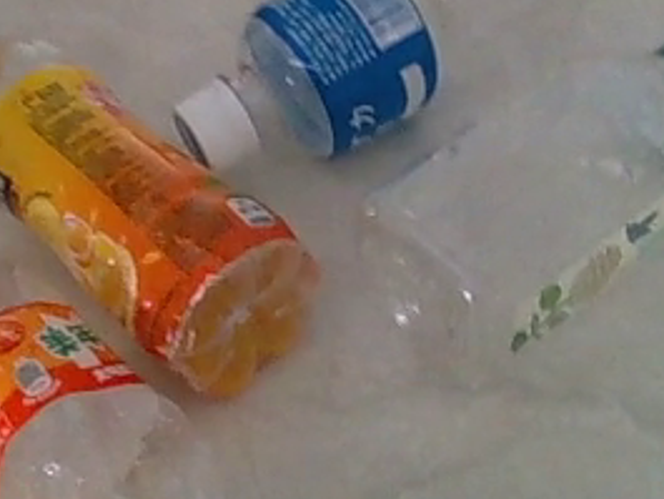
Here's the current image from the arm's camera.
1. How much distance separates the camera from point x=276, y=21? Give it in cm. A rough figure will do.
35 cm
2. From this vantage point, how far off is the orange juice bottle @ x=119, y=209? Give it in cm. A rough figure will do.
31 cm
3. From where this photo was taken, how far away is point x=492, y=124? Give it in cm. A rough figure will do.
32 cm
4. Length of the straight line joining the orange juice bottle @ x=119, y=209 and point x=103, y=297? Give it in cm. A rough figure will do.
3 cm
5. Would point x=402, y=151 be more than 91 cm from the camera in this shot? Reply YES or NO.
NO
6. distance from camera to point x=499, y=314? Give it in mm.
293 mm
